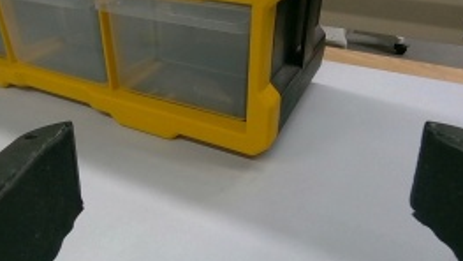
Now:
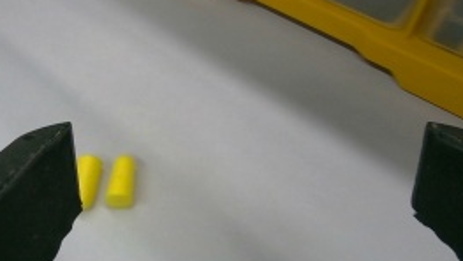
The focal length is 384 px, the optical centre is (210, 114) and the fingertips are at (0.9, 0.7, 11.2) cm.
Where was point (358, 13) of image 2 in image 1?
[87, 81]
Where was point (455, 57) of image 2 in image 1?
[141, 96]
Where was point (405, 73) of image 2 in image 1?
[119, 113]
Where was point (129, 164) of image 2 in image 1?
out of view
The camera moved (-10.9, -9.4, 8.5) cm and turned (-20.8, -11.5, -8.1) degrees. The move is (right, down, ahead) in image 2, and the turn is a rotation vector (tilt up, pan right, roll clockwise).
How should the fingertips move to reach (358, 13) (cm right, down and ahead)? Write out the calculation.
Match in image 1: (87, 81)
Lens distortion: small
With the camera's turn undone = (87, 81) rotated by (20.8, 11.5, 8.1) degrees = (176, -79)
Parallax in x = 176 − 358 = -182 px
Pixels from centre = 176 − 210 = -34 px
Depth = (focal length × move right − pixels from centre × move ahead) / parallax = (384 × (-10.9) − (-34) × 8.5) / (-182) = (-4185.6 − (-289)) / (-182) = -3896.6 / (-182) = 21.4 cm
Right of the camera = (x − centre x) × depth / focal length = (358 − 210) × 21.4 / 384 = 8.2 cm
Down from the camera = (y − centre y) × depth / focal length = (13 − 114) × 21.4 / 384 = -5.6 cm
Offset = (right, down, depth) − fingertips = (8.2, -5.6, 21.4) − (0.9, 0.7, 11.2) = (7.3, -6.3, 10.2) cm
Between the fingers? no
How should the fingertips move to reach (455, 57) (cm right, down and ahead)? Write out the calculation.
Match in image 1: (141, 96)
Lens distortion: small
With the camera's turn undone = (141, 96) rotated by (20.8, 11.5, 8.1) degrees = (231, -56)
Parallax in x = 231 − 455 = -224 px
Pixels from centre = 231 − 210 = 21 px
Depth = (focal length × move right − pixels from centre × move ahead) / parallax = (384 × (-10.9) − 21 × 8.5) / (-224) = (-4185.6 − 178.5) / (-224) = -4364.1 / (-224) = 19.5 cm
Right of the camera = (x − centre x) × depth / focal length = (455 − 210) × 19.5 / 384 = 12.4 cm
Down from the camera = (y − centre y) × depth / focal length = (57 − 114) × 19.5 / 384 = -2.9 cm
Offset = (right, down, depth) − fingertips = (12.4, -2.9, 19.5) − (0.9, 0.7, 11.2) = (11.5, -3.6, 8.3) cm
Between the fingers? no
